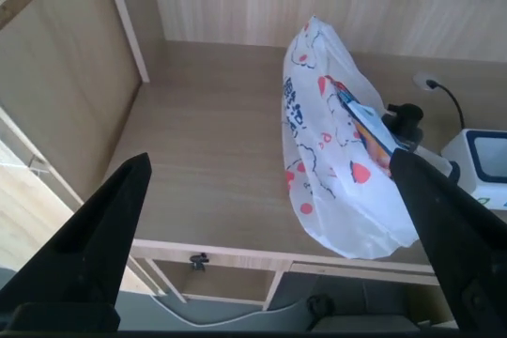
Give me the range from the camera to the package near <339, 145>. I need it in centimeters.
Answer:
39.6 cm
